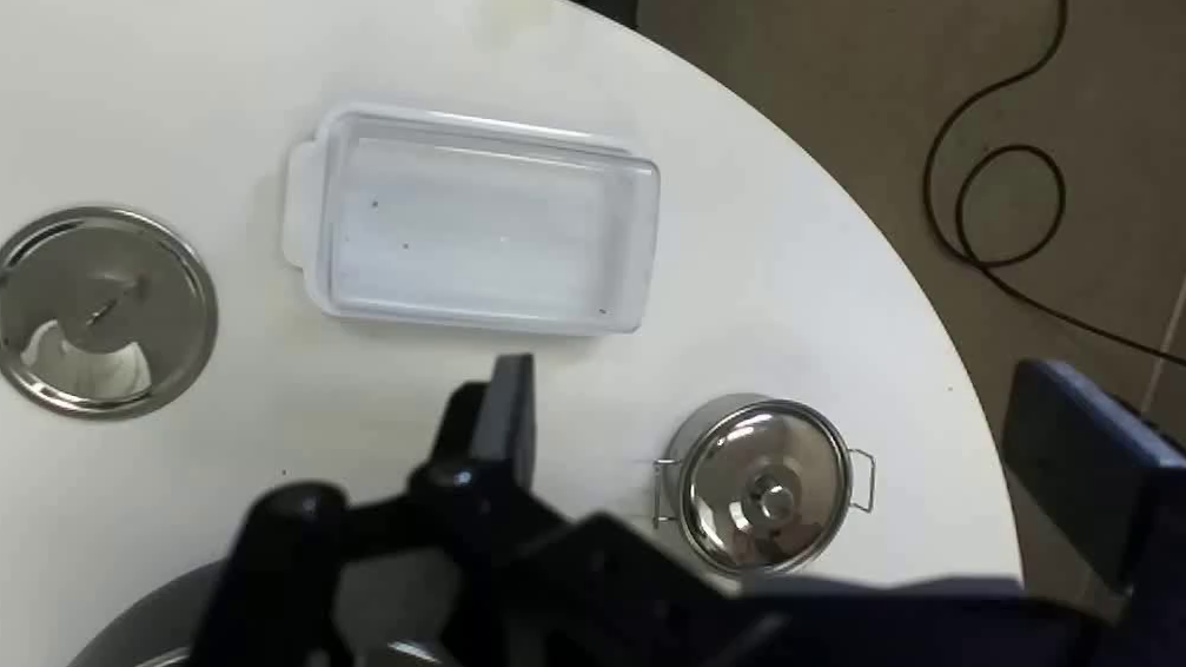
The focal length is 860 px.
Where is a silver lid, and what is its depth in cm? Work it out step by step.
Position in the image: (99, 298)
Edge pixels: (97, 207), (97, 417)
Size in pixels = 417 - 207 = 210 px
True size ~ 9.6 cm
Distance = focal length * true size / size in pixels = 860 * 9.6 / 210 = 39.3 cm
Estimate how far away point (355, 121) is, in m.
0.402
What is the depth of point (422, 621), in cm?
11.5
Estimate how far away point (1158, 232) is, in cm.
141.6
